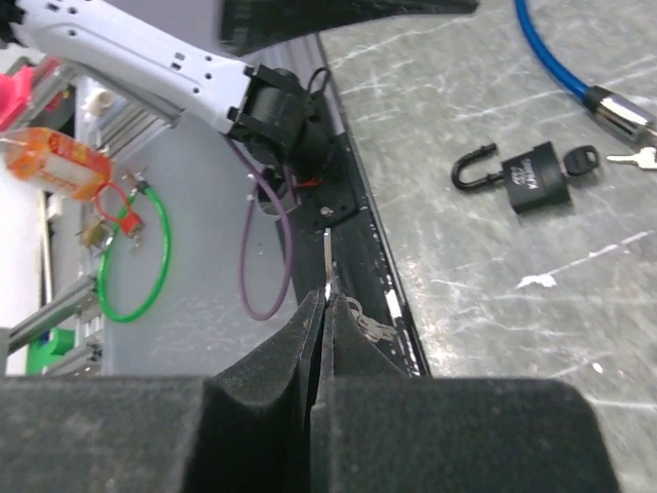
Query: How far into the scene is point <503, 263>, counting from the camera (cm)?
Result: Approximately 40.7 centimeters.
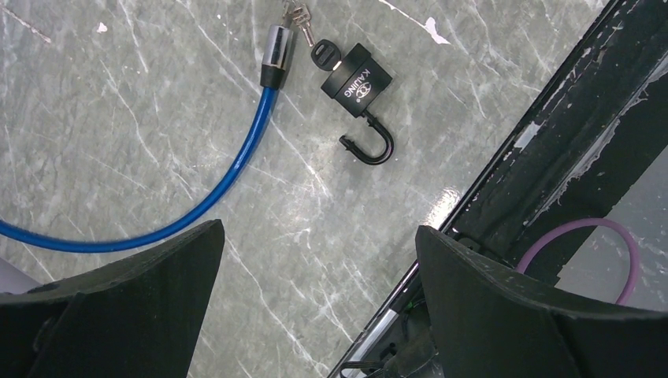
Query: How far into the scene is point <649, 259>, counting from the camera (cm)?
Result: Approximately 34.6 centimeters.
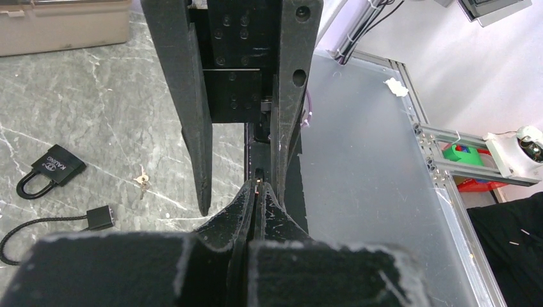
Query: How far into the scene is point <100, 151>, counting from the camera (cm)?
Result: Approximately 48.7 centimeters.
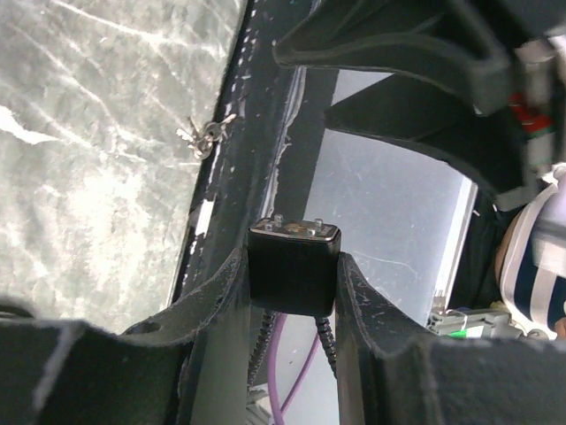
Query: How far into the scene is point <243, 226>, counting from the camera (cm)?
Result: Approximately 35.8 centimeters.
